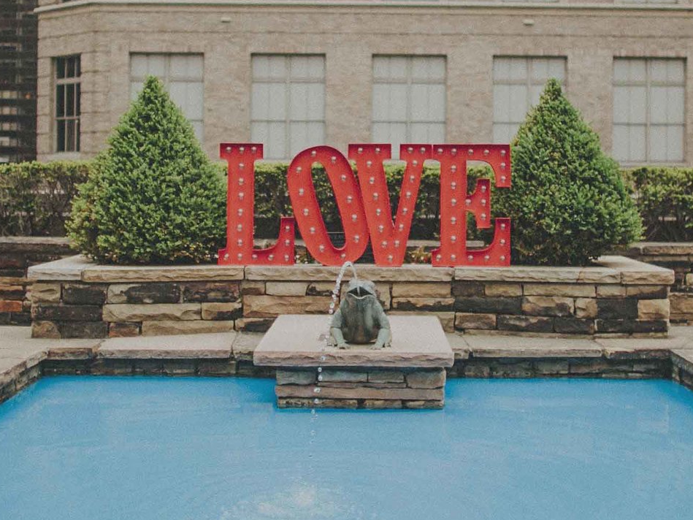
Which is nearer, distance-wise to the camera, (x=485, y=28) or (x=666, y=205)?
(x=666, y=205)

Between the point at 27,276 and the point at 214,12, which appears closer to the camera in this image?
the point at 27,276

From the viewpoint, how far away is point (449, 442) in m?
6.85

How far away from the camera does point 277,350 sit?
24.8ft

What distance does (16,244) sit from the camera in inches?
423

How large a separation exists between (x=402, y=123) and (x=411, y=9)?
3046 mm

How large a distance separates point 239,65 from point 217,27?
1157 millimetres

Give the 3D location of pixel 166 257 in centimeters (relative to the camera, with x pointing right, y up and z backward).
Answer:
(-196, 5, -983)

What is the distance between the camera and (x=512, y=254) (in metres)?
10.3

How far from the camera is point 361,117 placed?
2372cm

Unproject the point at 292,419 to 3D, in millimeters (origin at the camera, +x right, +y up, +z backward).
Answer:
(-430, -1267, -7400)

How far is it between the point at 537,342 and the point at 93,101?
17973 millimetres

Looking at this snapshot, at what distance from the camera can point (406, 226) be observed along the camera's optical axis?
31.6ft

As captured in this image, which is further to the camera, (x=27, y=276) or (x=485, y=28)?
(x=485, y=28)

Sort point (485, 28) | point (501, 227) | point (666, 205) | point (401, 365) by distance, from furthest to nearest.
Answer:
point (485, 28) → point (666, 205) → point (501, 227) → point (401, 365)

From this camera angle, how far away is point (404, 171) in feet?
33.5

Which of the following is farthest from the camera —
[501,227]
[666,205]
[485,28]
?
[485,28]

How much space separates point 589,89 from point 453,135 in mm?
3911

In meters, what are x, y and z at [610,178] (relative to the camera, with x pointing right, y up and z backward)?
(2.94, 0.92, -9.83)

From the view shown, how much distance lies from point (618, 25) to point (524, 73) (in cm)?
284

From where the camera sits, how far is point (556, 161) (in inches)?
382

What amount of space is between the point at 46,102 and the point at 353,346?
1978 centimetres

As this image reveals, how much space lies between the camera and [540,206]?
9.79 metres
